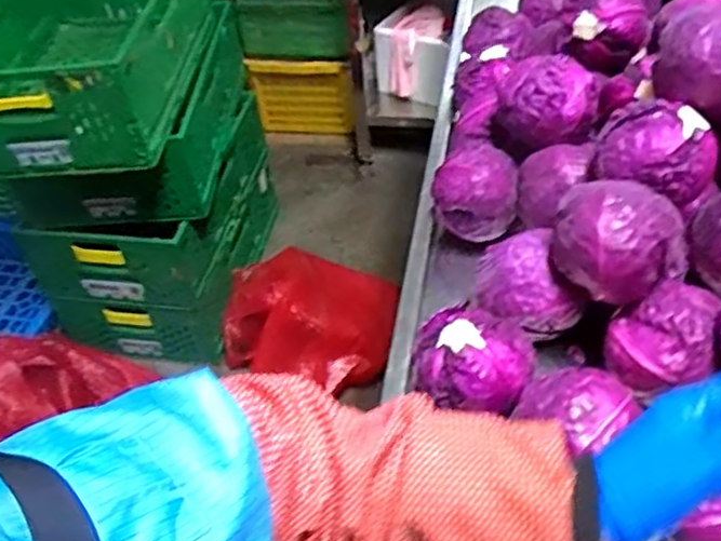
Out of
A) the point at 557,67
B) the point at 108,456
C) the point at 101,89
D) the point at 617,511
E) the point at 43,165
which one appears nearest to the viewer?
the point at 108,456

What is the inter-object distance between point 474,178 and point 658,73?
0.221 metres

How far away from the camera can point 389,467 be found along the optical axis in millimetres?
380

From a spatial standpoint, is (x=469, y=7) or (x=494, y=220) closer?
(x=494, y=220)

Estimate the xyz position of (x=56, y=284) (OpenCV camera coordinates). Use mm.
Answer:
(-701, 32, 1645)

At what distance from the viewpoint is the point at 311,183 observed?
227.1 centimetres

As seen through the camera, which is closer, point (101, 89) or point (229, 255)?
point (101, 89)

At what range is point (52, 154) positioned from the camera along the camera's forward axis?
1262 millimetres

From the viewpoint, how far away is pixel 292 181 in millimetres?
2304

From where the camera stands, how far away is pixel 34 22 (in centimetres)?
151.0

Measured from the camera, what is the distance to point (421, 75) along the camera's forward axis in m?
1.996

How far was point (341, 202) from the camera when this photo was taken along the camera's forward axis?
2.255 metres

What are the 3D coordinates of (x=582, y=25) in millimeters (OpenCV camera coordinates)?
(284, -315, 917)

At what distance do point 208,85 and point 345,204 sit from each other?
2.603ft

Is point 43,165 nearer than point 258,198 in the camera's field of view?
Yes

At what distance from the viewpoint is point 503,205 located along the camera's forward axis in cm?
84.9

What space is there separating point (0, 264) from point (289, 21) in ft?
3.377

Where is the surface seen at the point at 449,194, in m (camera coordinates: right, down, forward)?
(0.105, -0.090, 0.853)

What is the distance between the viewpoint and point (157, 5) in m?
1.327

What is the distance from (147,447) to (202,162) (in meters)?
1.221

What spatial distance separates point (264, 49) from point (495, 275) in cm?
168.2

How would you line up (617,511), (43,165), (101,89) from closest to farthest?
(617,511)
(101,89)
(43,165)

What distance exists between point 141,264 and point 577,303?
1093 mm
